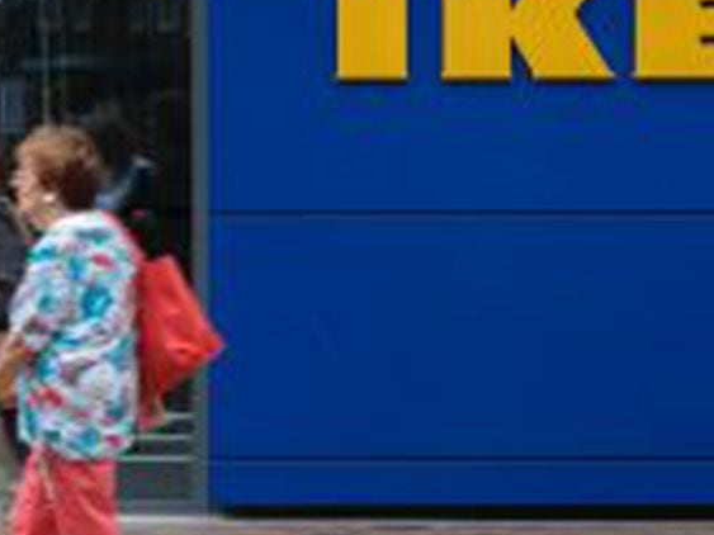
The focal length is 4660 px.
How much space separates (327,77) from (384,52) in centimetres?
27

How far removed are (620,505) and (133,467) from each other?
2.26m

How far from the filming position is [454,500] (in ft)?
65.4

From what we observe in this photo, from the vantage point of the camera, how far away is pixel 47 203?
44.1 ft

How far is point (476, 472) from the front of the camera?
19903 mm

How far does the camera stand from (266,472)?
19.9 metres

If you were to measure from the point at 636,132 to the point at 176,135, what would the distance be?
2078 millimetres

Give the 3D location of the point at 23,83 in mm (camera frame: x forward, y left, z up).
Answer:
(20765, 1486, 822)

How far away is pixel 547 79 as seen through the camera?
19657 mm

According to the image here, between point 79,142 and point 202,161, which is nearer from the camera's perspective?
point 79,142

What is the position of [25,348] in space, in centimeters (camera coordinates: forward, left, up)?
(1313, 93, -23)

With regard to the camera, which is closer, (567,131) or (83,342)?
(83,342)

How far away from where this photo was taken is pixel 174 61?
20493mm

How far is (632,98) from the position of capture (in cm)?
1971

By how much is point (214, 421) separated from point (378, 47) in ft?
5.76

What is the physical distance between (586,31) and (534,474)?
191cm

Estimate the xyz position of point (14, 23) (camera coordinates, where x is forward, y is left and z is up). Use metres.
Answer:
(20.75, 1.52, 1.09)

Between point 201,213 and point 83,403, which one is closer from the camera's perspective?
point 83,403

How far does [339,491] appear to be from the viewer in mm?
19938

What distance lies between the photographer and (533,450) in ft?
65.2

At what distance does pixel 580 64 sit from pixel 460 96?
524 mm
